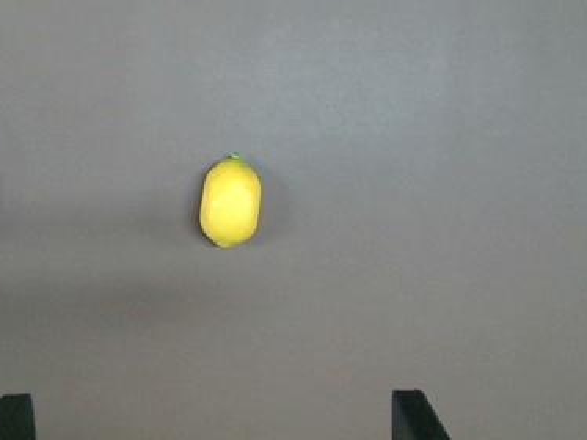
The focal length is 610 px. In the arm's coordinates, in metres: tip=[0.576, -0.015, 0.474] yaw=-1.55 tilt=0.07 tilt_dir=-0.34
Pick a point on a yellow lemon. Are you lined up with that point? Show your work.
Yellow lemon: pixel (231, 190)
Spot straight below the gripper: (229, 217)
Gap right in the image ~ 0.003 m
Gap up in the image ~ 0.026 m
Image right, in the arm's axes = (cos(yaw), sin(yaw)) = (cos(-1.55), sin(-1.55)) = (0.021, -1.000)
Image up, in the arm's axes = (-sin(yaw), cos(yaw)) = (1.000, 0.021)
Move = gap right * image right + gap up * image up = 0.003 * (0.021, -1.000) + 0.026 * (1.000, 0.021) = (0.026, -0.002) m
Target = tip + move = (0.576, -0.015) + (0.026, -0.002) = (0.602, -0.017) m
Distance to move = sqrt(0.026**2 + (-0.002)**2) = 0.026 m
Lined up (within 0.02 m)? 0.026 >= 0.02, so no
